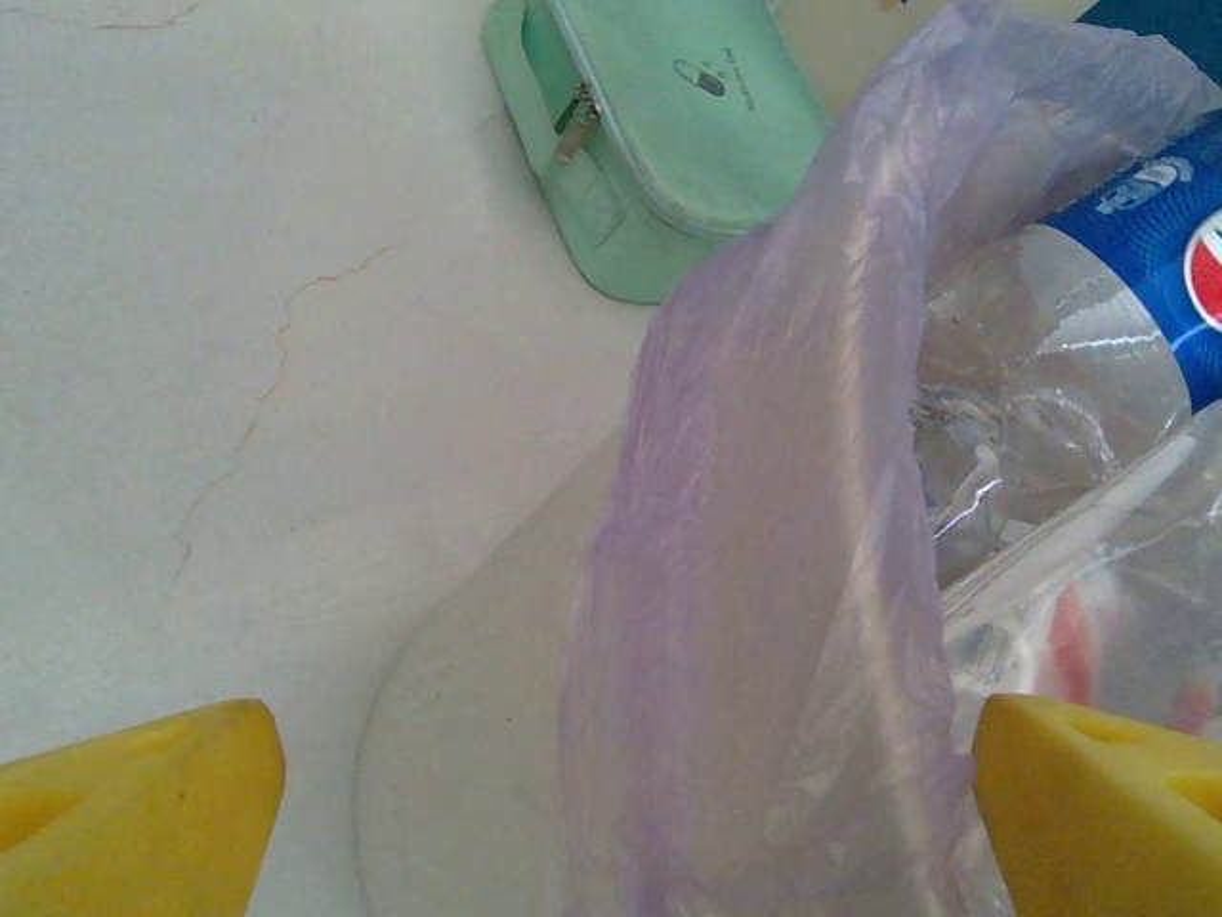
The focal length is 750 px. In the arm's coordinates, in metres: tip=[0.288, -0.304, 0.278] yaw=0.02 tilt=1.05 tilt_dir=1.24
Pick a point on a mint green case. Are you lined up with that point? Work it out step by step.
Mint green case: pixel (673, 125)
Where the gripper would land if it went straight down: (282, 825)
Offset right in the image ≈ 0.137 m
Offset up in the image ≈ 0.386 m
Image right, in the arm's axes = (cos(yaw), sin(yaw)) = (cos(0.02), sin(0.02)) = (1.000, 0.020)
Image up, in the arm's axes = (-sin(yaw), cos(yaw)) = (-0.020, 1.000)
Move = offset right * image right + offset up * image up = 0.137 * (1.000, 0.020) + 0.386 * (-0.020, 1.000) = (0.129, 0.389) m
New position = tip + move = (0.288, -0.304) + (0.129, 0.389) = (0.417, 0.085) m
Distance to move = sqrt(0.129^2 + 0.389^2) = 0.410 m
Lined up (within 0.02 m)? 0.410 >= 0.02, so no
